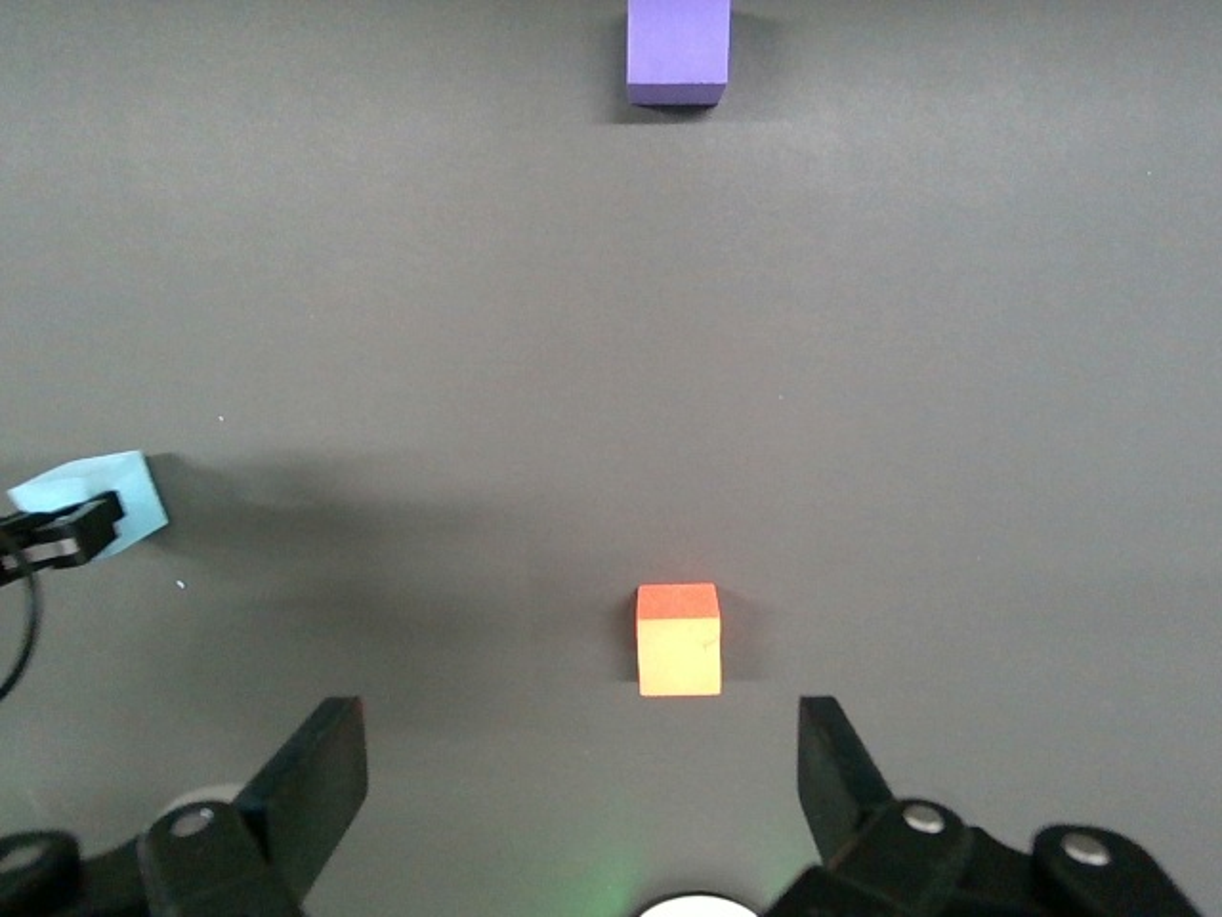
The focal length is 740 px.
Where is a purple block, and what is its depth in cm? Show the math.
Location: (676, 37)
Edges: (627, 52), (728, 52)
Span in the image = 728 - 627 = 101 px
Physical span ≈ 6.1 cm
Depth = focal length * physical span / span in the image = 740 * 6.1 / 101 = 44.7 cm
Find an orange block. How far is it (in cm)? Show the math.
Location: (676, 616)
Edges: (676, 586), (680, 694)
Span in the image = sqrt((680 - 676)^2 + (694 - 586)^2) = 108 px
Physical span ≈ 8.1 cm
Depth = focal length * physical span / span in the image = 740 * 8.1 / 108 = 55.5 cm
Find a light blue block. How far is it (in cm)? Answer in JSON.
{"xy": [121, 472], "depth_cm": 53.7}
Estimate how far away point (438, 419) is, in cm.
56.5
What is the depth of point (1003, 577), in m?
0.571
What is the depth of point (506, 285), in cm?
53.8
